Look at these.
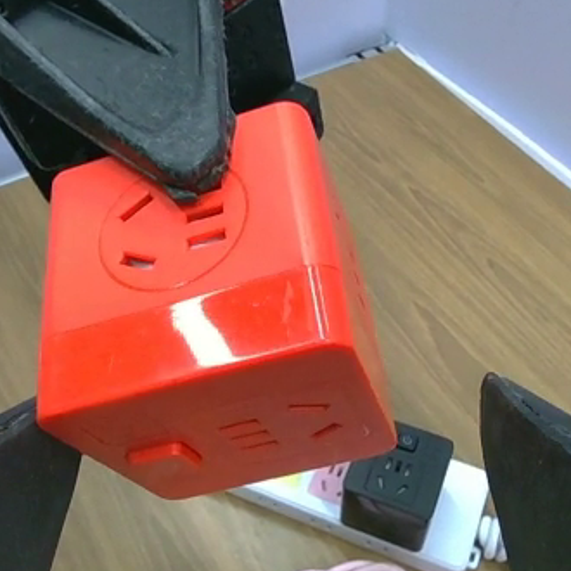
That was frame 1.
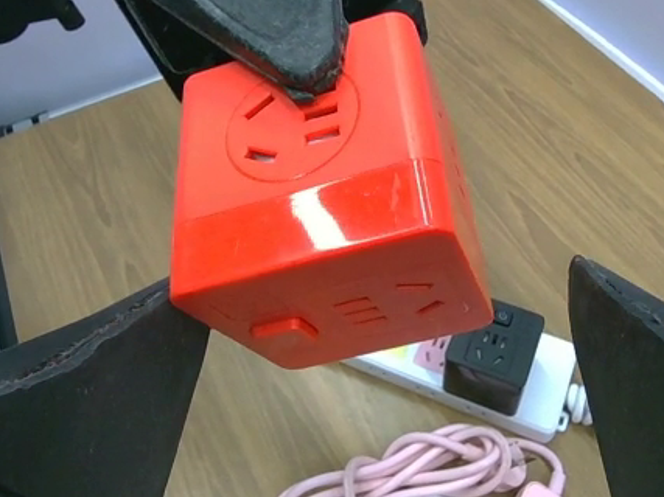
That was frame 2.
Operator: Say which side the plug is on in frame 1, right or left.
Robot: Right.
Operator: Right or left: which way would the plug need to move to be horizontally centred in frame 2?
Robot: Left.
